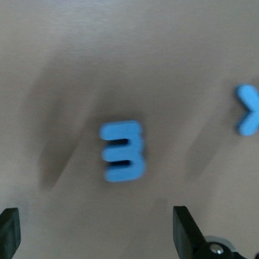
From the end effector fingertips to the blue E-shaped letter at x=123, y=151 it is 43 millimeters.
